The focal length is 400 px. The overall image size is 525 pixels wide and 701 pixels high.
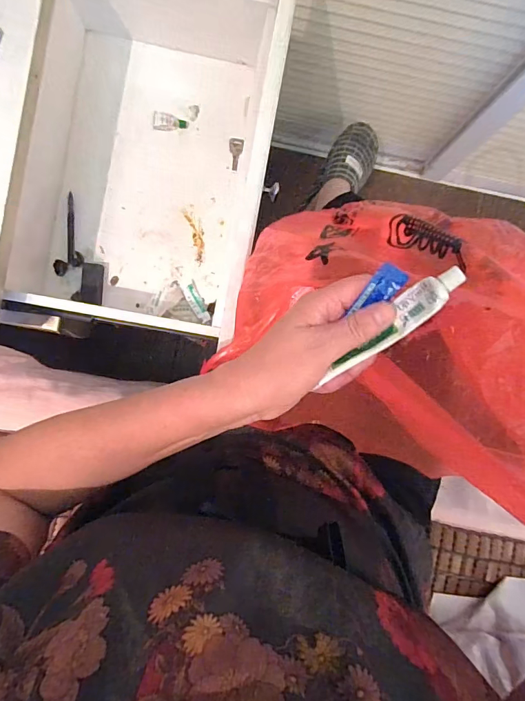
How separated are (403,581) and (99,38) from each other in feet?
2.780

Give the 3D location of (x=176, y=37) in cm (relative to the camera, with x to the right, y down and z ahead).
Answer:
(-15.6, -56.5, 73.1)

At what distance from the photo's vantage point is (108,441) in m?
0.297

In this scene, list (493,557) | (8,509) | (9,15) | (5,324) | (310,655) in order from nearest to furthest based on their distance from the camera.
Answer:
1. (310,655)
2. (8,509)
3. (9,15)
4. (493,557)
5. (5,324)

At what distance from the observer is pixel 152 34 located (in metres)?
0.724

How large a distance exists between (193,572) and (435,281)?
0.731 feet

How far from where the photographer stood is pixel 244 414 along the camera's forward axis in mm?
275

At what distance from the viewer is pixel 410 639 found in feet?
0.763

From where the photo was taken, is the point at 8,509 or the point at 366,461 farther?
the point at 366,461

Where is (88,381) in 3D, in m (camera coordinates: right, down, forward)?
(-0.281, 0.050, 0.653)

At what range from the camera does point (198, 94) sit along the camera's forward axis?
64.4 cm

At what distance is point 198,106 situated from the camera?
64.7 centimetres

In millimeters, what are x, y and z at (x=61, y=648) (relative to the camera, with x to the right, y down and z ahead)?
(-94, 139, 189)

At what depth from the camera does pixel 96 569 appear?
232mm

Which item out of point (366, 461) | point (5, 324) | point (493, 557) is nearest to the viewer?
point (366, 461)

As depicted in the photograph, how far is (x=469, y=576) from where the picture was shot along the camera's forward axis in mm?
557

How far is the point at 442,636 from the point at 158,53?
80.5 cm

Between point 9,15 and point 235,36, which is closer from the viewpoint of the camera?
point 9,15

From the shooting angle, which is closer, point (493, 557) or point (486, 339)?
point (486, 339)

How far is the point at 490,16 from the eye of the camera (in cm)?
62.9

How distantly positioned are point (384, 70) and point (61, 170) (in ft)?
2.058

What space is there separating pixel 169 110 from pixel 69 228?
0.806 feet

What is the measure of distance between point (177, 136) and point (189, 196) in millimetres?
96
